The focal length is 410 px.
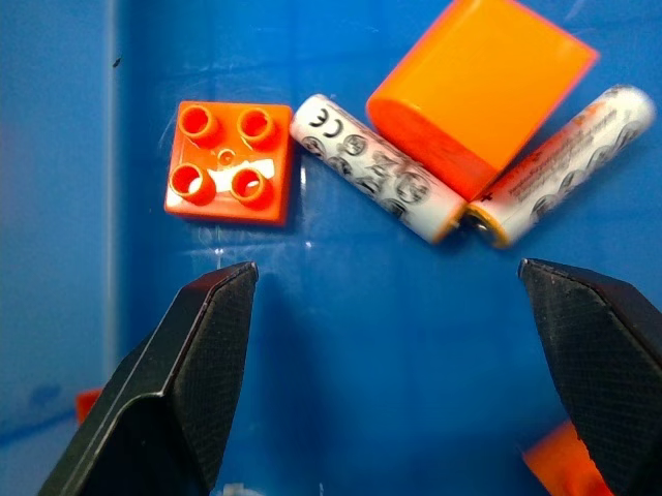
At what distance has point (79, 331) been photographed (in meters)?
0.105

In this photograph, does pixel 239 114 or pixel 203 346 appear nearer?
pixel 203 346

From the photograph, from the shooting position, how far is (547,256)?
11.2 centimetres

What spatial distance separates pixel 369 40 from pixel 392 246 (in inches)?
2.55

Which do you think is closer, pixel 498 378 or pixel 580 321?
pixel 580 321

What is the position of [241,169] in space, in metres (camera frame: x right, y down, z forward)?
(-0.022, -0.021, 0.108)

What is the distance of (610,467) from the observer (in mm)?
69

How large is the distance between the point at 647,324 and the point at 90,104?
0.144 m

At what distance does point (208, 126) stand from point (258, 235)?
0.032 m

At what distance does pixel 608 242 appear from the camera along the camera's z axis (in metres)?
0.112

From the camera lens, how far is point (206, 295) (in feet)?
0.251

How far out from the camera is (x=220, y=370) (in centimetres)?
7.4

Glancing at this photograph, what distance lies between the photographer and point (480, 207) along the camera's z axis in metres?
0.104

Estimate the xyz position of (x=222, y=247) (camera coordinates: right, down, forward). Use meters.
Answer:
(-0.029, 0.000, 0.117)

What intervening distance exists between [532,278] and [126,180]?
11.3 cm

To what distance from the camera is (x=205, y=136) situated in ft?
0.355

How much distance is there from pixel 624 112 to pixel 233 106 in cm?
10.3

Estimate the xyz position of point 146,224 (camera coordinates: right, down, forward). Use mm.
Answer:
(-52, -7, 118)

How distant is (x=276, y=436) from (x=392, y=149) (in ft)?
0.268

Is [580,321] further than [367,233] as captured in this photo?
No

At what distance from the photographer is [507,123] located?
8.4cm
